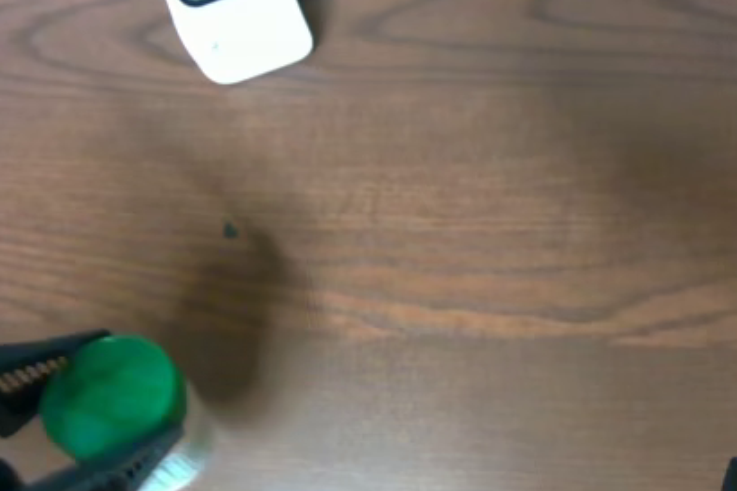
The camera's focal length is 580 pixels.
Find the true width of the green lid. Around 7.0 centimetres across.
Give the depth of the green lid relative to the camera. It's 29.6 centimetres away.
